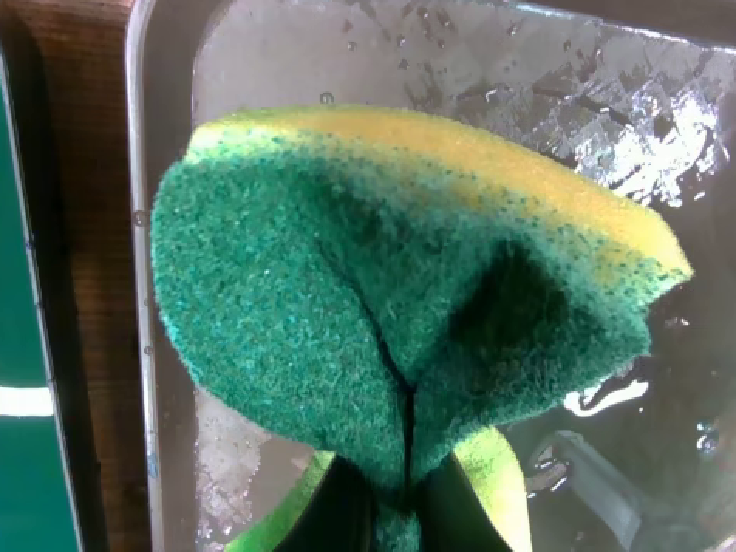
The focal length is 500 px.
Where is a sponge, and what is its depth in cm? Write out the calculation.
Position in the image: (398, 289)
Opposite edges: (164, 176), (593, 384)
Size in pixels = √((593 − 164)² + (384 − 176)²) = 477 px
True size ≈ 6.5 cm
Depth = focal length × true size ÷ size in pixels = 500 × 6.5 ÷ 477 = 6.8 cm
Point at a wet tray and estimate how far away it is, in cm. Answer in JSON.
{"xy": [676, 88], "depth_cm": 17.1}
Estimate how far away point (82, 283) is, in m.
0.15
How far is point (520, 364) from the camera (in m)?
0.07
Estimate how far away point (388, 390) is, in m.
0.07
